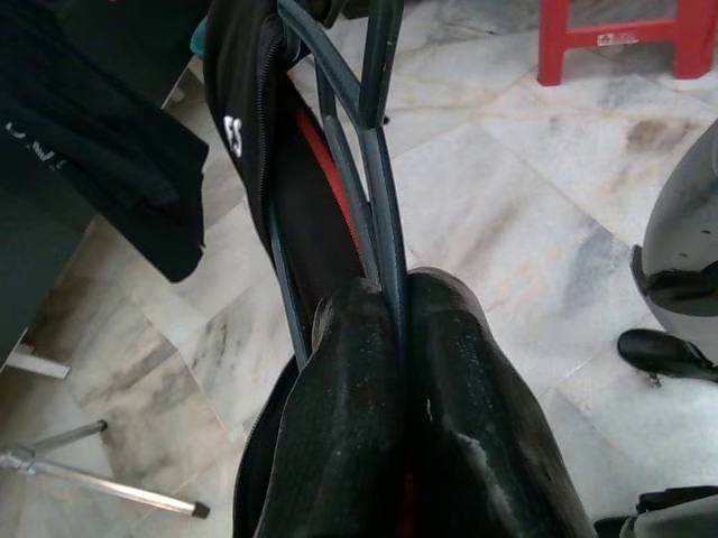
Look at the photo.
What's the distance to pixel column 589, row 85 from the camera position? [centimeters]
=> 105.3 centimeters
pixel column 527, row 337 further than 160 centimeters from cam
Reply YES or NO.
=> NO
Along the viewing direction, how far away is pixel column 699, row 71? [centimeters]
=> 94.5 centimeters
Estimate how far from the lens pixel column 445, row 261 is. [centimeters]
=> 102.0 centimeters
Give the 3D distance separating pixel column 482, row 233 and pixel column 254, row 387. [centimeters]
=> 63.6 centimeters
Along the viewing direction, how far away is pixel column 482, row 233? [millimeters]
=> 1010 millimeters
